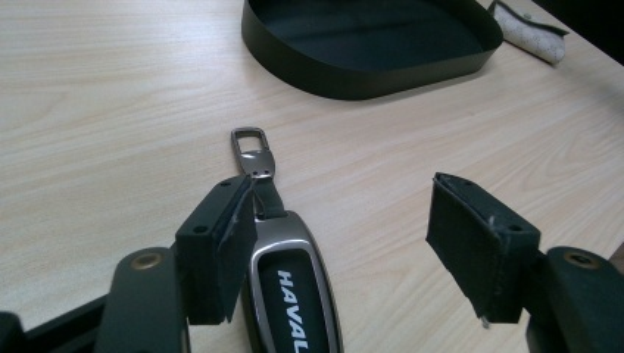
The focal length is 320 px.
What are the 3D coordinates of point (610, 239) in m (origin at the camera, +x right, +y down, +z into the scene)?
(0.229, 0.048, 0.242)

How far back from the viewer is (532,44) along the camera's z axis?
39.6 cm

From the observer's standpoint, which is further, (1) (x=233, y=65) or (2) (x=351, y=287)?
(1) (x=233, y=65)

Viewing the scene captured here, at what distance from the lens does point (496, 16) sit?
397mm

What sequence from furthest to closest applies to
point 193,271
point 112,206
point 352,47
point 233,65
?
1. point 352,47
2. point 233,65
3. point 112,206
4. point 193,271

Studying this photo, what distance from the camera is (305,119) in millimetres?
225

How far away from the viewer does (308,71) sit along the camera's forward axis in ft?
0.749

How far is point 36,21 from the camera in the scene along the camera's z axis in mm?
211

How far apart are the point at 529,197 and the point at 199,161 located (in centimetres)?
24.1

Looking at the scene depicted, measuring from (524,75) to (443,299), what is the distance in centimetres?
31.9

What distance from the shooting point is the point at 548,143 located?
297mm

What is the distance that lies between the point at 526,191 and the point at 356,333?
185mm

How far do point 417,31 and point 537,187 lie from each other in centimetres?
20.4

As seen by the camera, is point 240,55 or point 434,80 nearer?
point 240,55

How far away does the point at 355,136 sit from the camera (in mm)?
230

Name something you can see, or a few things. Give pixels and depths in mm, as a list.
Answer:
- fob [295, 290]: 140 mm

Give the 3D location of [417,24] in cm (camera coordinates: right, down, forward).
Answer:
(12.1, -17.2, 35.8)

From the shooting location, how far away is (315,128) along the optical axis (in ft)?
0.731
